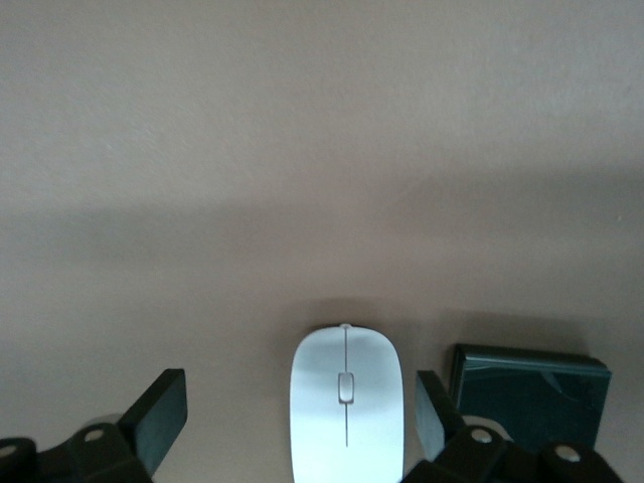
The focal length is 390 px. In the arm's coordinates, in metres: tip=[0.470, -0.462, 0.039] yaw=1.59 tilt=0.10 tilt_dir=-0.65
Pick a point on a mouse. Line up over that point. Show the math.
Mouse: pixel (347, 401)
Spot straight below the gripper: (308, 361)
Error right in the image ≈ 0.019 m
Error up in the image ≈ -0.018 m
Image right, in the arm's axes = (cos(yaw), sin(yaw)) = (cos(1.59), sin(1.59)) = (-0.019, 1.000)
Image up, in the arm's axes = (-sin(yaw), cos(yaw)) = (-1.000, -0.019)
Move = error right × image right + error up × image up = 0.019 × (-0.019, 1.000) + (-0.018) × (-1.000, -0.019) = (0.018, 0.019) m
Target = tip + move = (0.470, -0.462) + (0.018, 0.019) = (0.488, -0.443) m
Length of the move = √(0.018² + 0.019²) = 0.026 m
Lined up before moving (within 0.02 m)? 0.026 ≥ 0.02, so no
